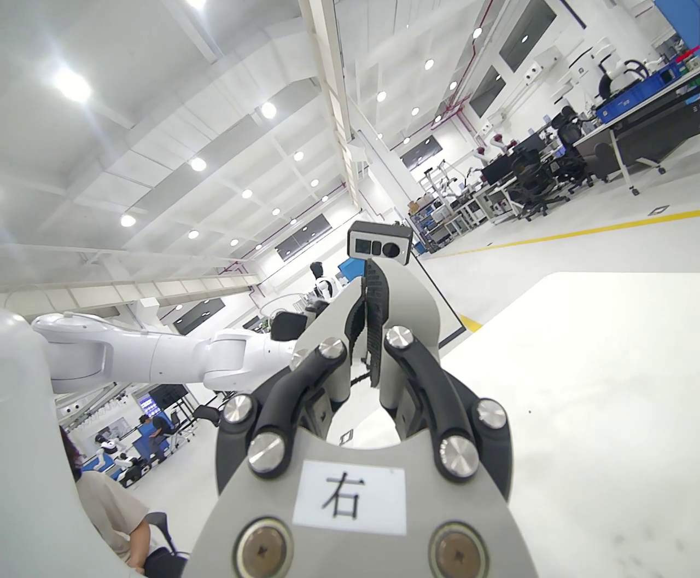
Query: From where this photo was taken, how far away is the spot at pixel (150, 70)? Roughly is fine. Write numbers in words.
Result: Two hundred thirty-two centimetres
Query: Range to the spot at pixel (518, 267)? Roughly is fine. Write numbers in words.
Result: Three hundred five centimetres
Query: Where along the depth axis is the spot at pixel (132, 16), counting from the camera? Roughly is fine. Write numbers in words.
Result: One hundred eighty-seven centimetres
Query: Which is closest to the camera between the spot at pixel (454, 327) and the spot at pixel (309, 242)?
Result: The spot at pixel (454, 327)
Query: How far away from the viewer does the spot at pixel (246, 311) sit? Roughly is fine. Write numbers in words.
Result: Six hundred sixty-eight centimetres
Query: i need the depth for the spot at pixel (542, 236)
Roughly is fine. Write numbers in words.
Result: Three hundred thirty-eight centimetres
